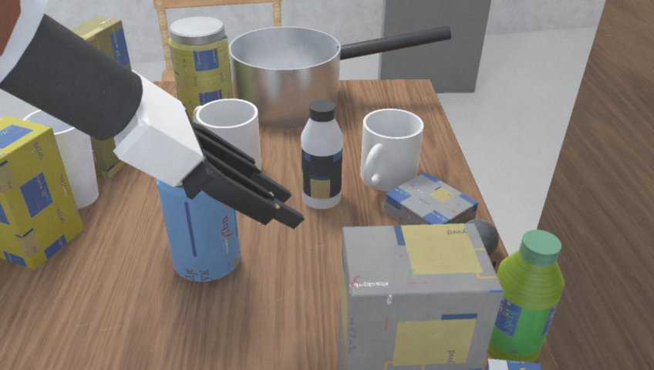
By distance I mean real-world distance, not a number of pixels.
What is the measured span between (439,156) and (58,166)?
0.479m

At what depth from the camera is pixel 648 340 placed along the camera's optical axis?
82.6 cm

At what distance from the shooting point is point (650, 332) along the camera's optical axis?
0.822 meters

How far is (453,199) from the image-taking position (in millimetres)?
656

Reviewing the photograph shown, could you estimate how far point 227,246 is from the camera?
0.563m

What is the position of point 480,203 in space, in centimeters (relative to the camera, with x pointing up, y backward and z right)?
(-2.3, -69.7, 19.1)

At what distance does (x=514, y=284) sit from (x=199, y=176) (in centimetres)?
26.6

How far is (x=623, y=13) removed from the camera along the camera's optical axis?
878 mm

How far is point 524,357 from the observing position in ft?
1.622

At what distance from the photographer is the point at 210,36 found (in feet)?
2.466

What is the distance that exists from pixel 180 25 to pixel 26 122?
0.272 m

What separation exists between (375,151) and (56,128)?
38.0 centimetres

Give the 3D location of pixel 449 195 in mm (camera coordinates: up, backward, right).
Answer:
(-12, -662, 144)

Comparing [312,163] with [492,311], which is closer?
[492,311]

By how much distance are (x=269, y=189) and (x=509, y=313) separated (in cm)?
23.1

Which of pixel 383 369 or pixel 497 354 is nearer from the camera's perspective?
pixel 383 369

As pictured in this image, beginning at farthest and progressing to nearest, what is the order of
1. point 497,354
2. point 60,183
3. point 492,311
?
point 60,183
point 497,354
point 492,311

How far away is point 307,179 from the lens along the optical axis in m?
0.666

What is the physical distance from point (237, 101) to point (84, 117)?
1.264 feet

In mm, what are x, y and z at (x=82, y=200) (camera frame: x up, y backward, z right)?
(-19, -674, -293)

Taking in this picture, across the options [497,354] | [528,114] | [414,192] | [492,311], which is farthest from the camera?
[528,114]

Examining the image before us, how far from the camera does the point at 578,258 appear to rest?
1.036 m

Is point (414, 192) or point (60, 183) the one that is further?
point (414, 192)
